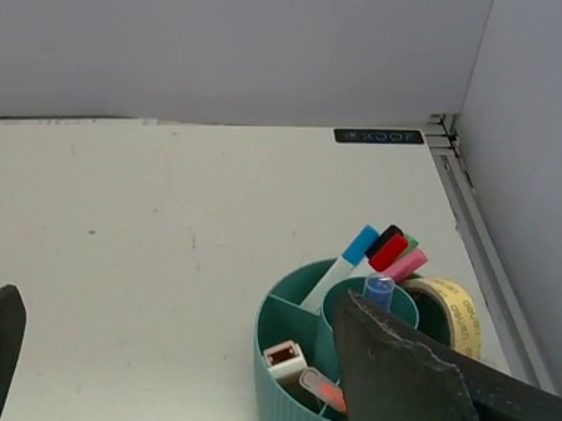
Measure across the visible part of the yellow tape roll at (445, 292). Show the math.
Physical size ≈ 5.6 cm
Edges: (415, 279), (479, 343)
Size in the image = sqrt((479 - 415)^2 + (343 - 279)^2) = 91 px
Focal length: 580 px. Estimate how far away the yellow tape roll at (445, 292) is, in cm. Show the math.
Depth = focal length * physical size / size in the image = 580 * 5.6 / 91 = 35.7 cm
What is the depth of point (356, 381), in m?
0.13
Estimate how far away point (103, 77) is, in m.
0.80
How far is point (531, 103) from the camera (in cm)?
57.7
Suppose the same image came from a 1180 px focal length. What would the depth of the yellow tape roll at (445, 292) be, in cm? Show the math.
Depth = focal length * physical size / size in the image = 1180 * 5.6 / 91 = 72.6 cm
